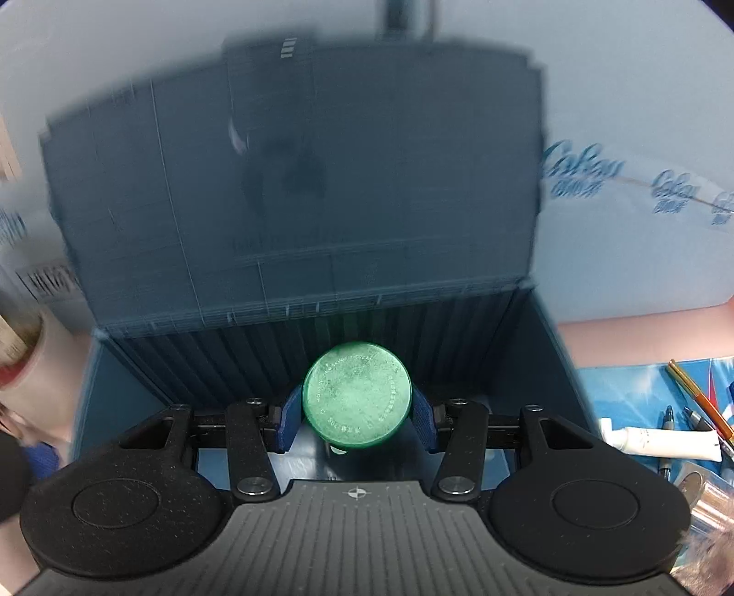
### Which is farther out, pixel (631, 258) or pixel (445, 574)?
pixel (631, 258)

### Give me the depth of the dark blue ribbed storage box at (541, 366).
approximately 12.8 cm

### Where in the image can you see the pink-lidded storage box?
not in the image

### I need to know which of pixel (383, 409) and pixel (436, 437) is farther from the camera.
pixel (383, 409)

